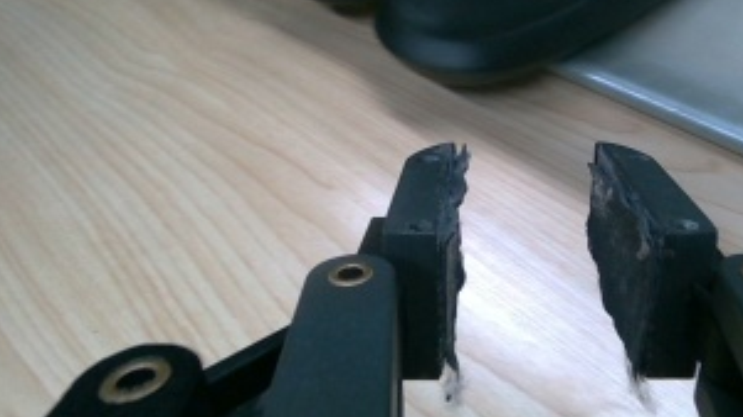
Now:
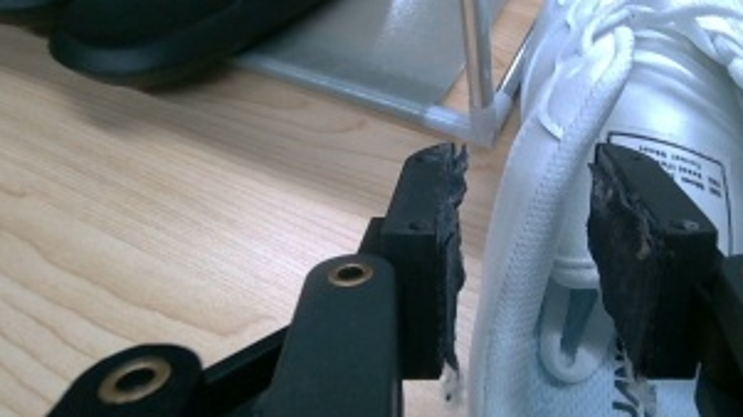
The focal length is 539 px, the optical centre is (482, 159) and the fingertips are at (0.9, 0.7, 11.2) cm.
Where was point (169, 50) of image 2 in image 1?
[500, 48]
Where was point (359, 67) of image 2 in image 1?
[709, 94]
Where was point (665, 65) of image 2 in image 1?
out of view
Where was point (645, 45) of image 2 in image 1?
out of view
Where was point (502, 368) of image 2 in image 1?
out of view
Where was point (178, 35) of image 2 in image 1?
[514, 32]
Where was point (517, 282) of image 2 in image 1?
out of view
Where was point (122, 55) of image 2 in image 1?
[451, 47]
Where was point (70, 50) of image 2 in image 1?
[400, 36]
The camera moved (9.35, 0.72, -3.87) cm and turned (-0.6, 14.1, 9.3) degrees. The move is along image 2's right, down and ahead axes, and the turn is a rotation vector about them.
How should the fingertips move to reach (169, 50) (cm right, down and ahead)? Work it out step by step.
Same point in image 1: (500, 48)
Lens distortion: small
Corrected for the turn = (500, 48) rotated by (0.6, -14.1, -9.3) degrees = (347, 49)
Parallax in x = 347 − 169 = 178 px
Pixels from centre = 347 − 482 = -135 px
Depth = (focal length × move right − pixels from centre × move ahead) / parallax = (539 × 9.35 − (-135) × (-3.87)) / 178 = (5039.65 − 522.45) / 178 = 4517.2 / 178 = 25.4 cm
Right of the camera ≈ -14.9 cm
Down from the camera ≈ -5.2 cm
From the fingertips = (right, down, depth) − fingertips = (-14.9, -5.2, 25.4) − (0.9, 0.7, 11.2) = (-15.8, -5.9, 14.2) cm
Would the fingertips close on that exact spot? no
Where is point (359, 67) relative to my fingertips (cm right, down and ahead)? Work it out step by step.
Same point in image 1: (709, 94)
Lens distortion: small
Corrected for the turn = (709, 94) rotated by (0.6, -14.1, -9.3) degrees = (553, 69)
Parallax in x = 553 − 359 = 194 px
Pixels from centre = 553 − 482 = 71 px
Depth = (focal length × move right − pixels from centre × move ahead) / parallax = (539 × 9.35 − 71 × (-3.87)) / 194 = (5039.65 − (-274.77)) / 194 = 5314.42 / 194 = 27.4 cm
Right of the camera = (x − centre x) × depth / focal length = (359 − 482) × 27.4 / 539 = -6.3 cm
Down from the camera = (y − centre y) × depth / focal length = (67 − 159) × 27.4 / 539 = -4.7 cm
From the fingertips = (right, down, depth) − fingertips = (-6.3, -4.7, 27.4) − (0.9, 0.7, 11.2) = (-7.2, -5.4, 16.2) cm
Would the fingertips close on that exact spot? no
